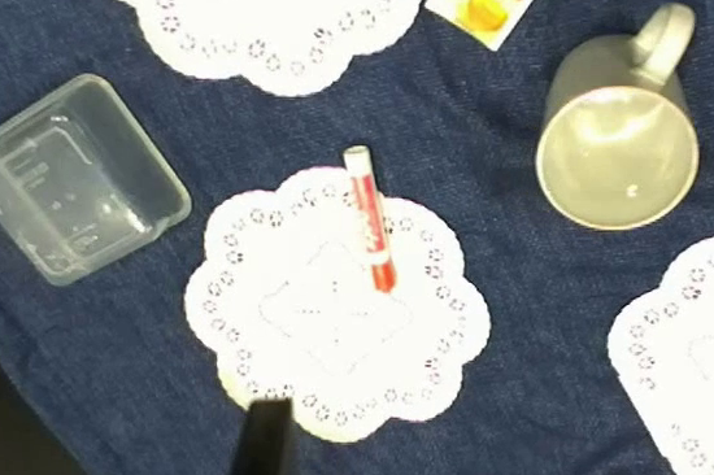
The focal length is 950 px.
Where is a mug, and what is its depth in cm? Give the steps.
Location: (618, 138)
Edges: (544, 121), (689, 115)
Apparent size = √((689 - 544)² + (121 - 115)²) = 145 px
True size ≈ 8.0 cm
Distance from the camera = focal length · true size / apparent size = 950 · 8.0 / 145 = 52.4 cm
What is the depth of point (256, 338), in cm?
82.4
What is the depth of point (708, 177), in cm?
67.8
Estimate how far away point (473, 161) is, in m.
0.693
